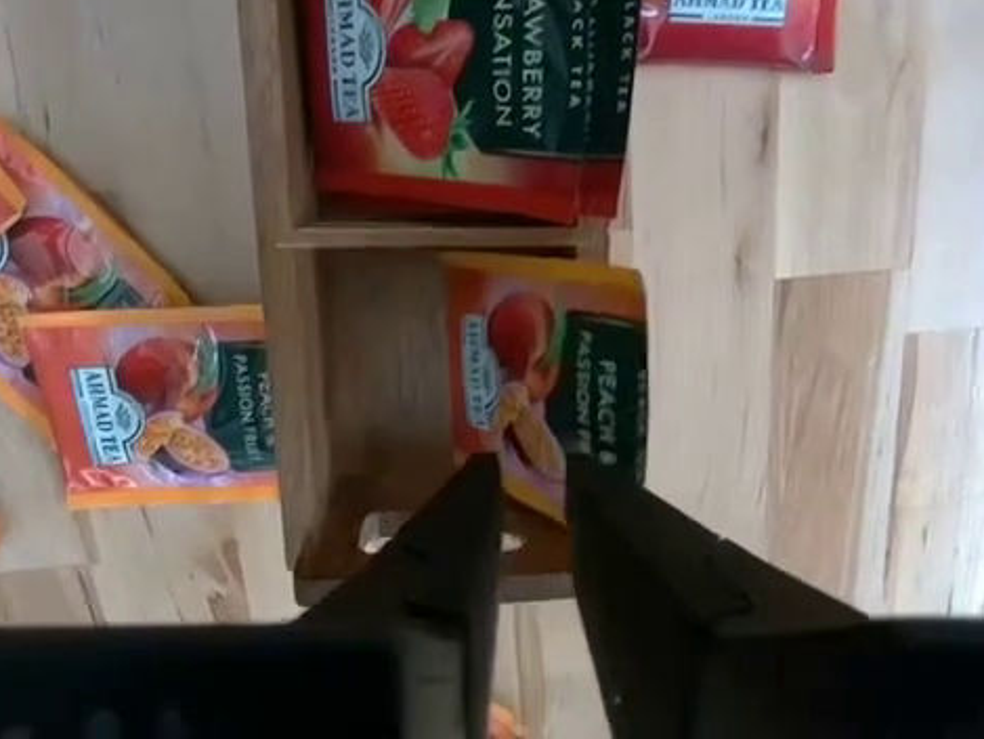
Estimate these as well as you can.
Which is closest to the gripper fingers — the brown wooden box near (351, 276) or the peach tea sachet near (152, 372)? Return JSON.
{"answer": "brown wooden box"}

